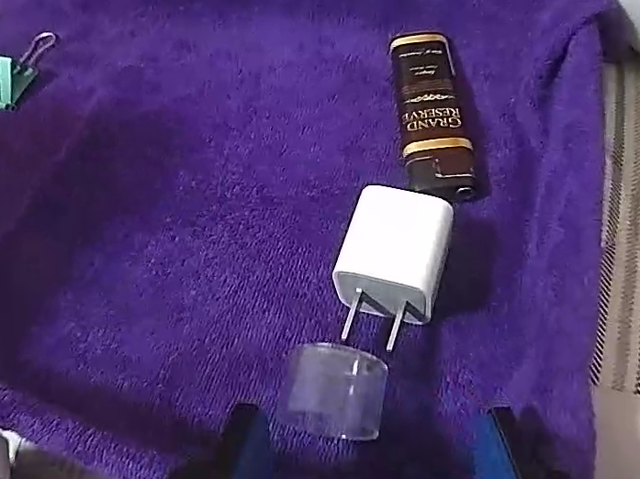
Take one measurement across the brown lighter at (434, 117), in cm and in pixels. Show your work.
Actual span ≈ 2.4 cm
Edge pixels: (398, 123), (466, 112)
Span in pixels = √((466 − 398)² + (123 − 112)²) = 69 px
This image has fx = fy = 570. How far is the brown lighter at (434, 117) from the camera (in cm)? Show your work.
Distance = focal length × actual span / span in pixels = 570 × 2.4 / 69 = 19.8 cm
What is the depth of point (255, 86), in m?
0.216
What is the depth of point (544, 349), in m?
0.133
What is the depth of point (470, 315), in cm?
16.6
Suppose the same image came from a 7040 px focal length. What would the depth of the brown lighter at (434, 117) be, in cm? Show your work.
Distance = focal length × actual span / span in pixels = 7040 × 2.4 / 69 = 244.9 cm
